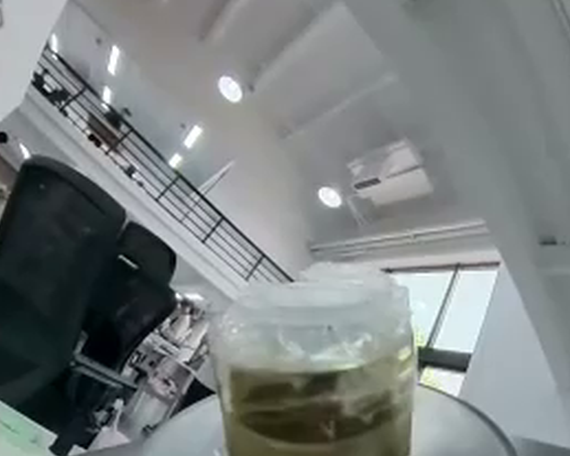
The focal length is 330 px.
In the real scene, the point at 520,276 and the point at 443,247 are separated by 3.27 m, point to point.
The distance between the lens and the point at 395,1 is 1.25 m.
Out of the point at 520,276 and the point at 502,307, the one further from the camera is the point at 502,307.
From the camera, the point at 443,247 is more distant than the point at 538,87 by 3.72 m.
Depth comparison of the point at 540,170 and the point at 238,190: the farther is the point at 238,190.
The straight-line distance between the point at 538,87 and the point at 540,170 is 0.50 m.
